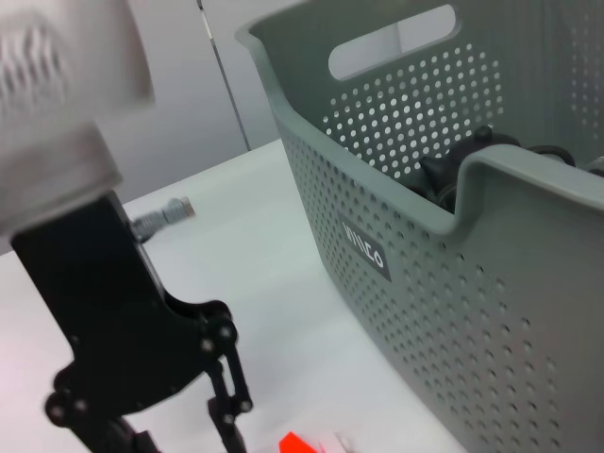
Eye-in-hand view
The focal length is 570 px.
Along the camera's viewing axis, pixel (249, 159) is 69.4 centimeters out.
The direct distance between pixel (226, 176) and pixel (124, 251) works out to 45.0 centimeters.
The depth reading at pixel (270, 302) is 44.9 centimeters.
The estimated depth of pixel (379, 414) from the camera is 33.5 centimeters.
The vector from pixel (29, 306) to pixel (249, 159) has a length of 29.1 centimeters.
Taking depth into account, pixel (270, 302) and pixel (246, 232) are 11.6 centimeters apart.
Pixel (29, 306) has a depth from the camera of 53.8 centimeters.
